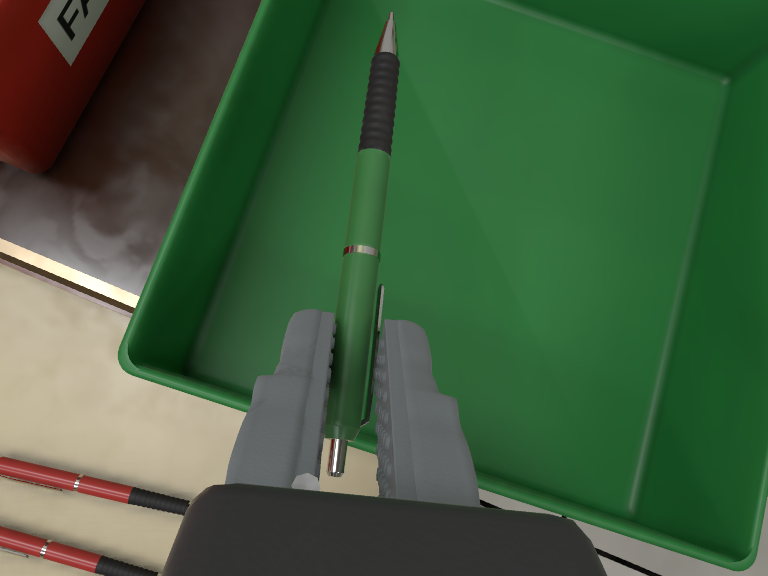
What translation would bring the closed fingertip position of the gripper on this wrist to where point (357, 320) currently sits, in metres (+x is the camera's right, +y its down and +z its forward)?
(0.001, -0.006, -0.003)

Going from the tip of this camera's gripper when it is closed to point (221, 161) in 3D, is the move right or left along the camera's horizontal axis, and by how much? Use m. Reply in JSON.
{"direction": "left", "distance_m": 0.058}

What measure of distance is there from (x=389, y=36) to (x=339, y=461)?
12.7 cm

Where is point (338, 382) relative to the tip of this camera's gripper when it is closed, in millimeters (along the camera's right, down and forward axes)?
(-4, 9, -8)

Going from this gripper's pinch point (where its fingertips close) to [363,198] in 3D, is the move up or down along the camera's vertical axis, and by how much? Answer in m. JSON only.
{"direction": "up", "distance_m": 0.040}

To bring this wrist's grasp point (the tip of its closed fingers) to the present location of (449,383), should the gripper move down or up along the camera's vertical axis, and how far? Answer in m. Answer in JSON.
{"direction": "down", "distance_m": 0.033}

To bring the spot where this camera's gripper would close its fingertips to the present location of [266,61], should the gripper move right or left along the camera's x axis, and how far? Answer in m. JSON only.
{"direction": "left", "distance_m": 0.043}

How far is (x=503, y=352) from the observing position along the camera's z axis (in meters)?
0.321

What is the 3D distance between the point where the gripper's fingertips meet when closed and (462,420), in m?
0.160

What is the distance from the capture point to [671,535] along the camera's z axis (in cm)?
27.2

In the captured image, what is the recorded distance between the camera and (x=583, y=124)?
13.75 inches

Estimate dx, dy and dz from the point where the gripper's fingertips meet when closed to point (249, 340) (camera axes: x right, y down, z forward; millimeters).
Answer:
(-58, 11, 142)

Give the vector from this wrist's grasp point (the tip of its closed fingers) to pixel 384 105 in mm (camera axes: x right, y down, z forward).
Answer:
(8, -68, 18)

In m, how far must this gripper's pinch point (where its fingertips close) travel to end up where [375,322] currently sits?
0.008

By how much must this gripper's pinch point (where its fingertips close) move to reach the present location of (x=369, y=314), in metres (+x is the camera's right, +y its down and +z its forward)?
(0.004, -0.008, 0.000)

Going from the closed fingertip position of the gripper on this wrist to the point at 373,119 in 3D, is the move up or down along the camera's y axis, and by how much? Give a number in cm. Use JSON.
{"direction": "up", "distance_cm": 6.4}

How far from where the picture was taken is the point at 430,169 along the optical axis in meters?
0.336

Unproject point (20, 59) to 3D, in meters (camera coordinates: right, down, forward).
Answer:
(-0.152, -0.095, 0.265)
